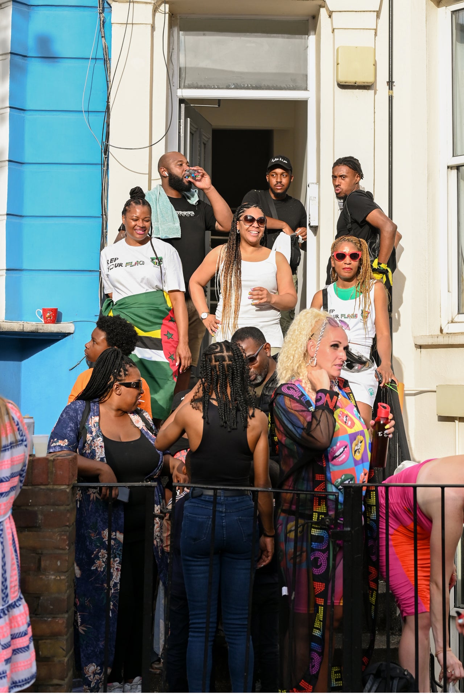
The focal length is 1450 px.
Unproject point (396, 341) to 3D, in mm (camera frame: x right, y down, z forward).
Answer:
(1465, -60, 12891)

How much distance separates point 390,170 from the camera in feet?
42.4

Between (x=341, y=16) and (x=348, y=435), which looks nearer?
(x=348, y=435)

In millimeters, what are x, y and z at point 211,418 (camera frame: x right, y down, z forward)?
(-100, 336, 6953)

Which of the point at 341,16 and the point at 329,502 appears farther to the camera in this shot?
the point at 341,16

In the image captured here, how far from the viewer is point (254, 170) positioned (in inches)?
991

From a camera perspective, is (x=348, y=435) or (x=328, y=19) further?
(x=328, y=19)

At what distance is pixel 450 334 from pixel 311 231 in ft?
6.16

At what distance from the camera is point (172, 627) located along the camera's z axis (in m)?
7.37

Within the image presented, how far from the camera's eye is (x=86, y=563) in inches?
295

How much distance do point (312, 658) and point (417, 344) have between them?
6.08 meters

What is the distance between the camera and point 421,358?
12727 mm

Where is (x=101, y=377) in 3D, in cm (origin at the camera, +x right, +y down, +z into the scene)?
(-73, 16, 806)

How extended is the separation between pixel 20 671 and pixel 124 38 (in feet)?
28.2

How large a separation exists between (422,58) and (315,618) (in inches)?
287

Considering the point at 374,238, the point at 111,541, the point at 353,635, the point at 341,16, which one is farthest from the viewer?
the point at 341,16

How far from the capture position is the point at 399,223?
13.0 meters

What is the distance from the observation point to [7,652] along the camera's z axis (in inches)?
200

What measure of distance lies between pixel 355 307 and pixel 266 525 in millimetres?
3151

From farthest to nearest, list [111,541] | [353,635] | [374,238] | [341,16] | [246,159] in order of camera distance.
[246,159] → [341,16] → [374,238] → [111,541] → [353,635]

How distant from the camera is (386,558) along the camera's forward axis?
675cm

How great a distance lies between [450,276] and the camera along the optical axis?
1297cm

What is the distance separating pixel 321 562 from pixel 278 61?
7892mm
